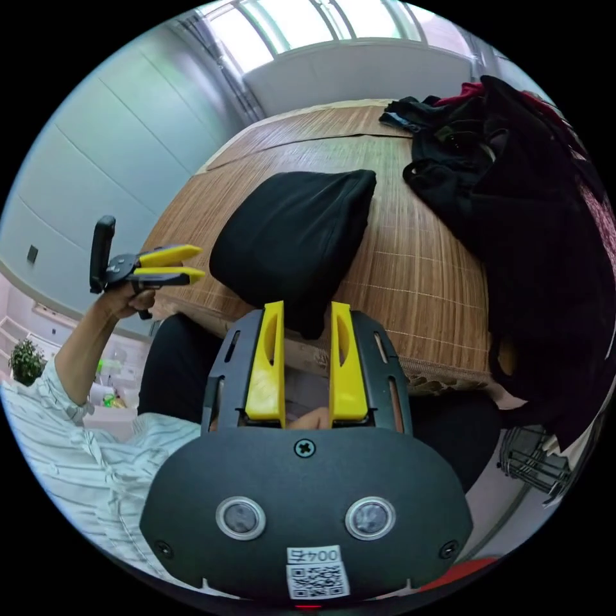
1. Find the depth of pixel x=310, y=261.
That's 10.7 inches.
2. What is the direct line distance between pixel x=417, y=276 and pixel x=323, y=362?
About 10.2 inches.
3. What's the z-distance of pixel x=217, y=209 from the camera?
I'd say 25.4 inches.
